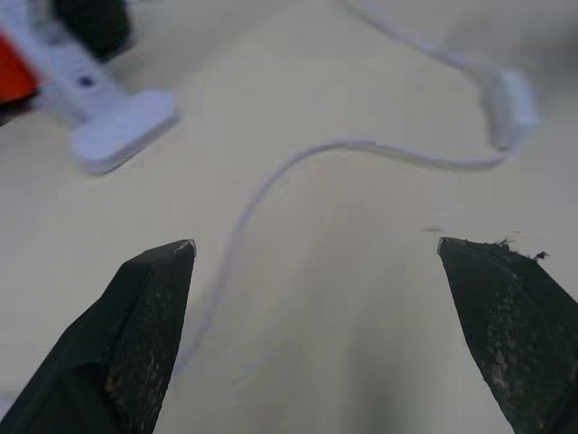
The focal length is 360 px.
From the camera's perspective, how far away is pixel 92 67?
245 millimetres

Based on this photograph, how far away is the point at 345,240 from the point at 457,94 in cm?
16.0

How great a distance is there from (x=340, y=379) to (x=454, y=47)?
0.958ft

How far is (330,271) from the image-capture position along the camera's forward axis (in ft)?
0.56

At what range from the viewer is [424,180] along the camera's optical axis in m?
0.21

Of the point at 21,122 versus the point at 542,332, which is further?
the point at 21,122

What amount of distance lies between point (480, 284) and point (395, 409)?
0.07 metres

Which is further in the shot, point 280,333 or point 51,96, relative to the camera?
point 51,96

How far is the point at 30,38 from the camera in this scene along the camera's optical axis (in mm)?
225

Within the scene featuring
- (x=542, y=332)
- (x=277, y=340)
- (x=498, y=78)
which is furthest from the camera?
(x=498, y=78)

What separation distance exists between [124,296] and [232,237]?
0.12 m

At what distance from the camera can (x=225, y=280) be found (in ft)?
0.55

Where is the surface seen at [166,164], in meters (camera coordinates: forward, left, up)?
(0.221, 0.076, 0.034)

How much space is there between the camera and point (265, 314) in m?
0.15

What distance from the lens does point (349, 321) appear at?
0.494 ft

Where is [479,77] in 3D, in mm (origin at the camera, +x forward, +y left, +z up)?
(273, -147, 109)

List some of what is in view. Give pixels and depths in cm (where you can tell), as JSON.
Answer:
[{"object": "switch", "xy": [510, 107], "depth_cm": 24.8}, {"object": "cord", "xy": [356, 144]}]

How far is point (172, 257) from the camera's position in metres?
0.09
